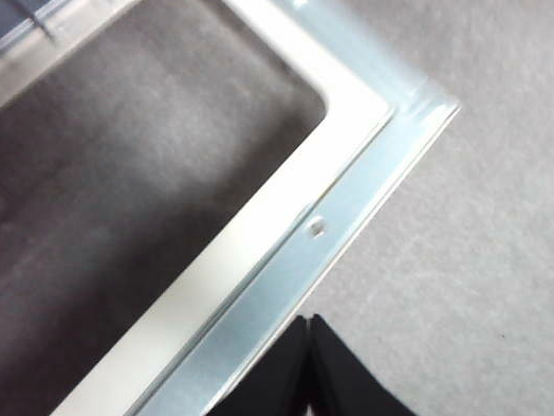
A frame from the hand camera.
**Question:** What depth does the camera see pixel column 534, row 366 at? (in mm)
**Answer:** 250

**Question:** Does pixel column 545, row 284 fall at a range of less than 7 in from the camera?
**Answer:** nope

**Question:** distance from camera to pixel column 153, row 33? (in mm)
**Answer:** 243

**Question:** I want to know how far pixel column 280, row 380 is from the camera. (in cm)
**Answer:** 8.8

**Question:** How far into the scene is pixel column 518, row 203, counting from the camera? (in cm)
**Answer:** 26.6

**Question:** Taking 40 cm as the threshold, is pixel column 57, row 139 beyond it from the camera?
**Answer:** nope

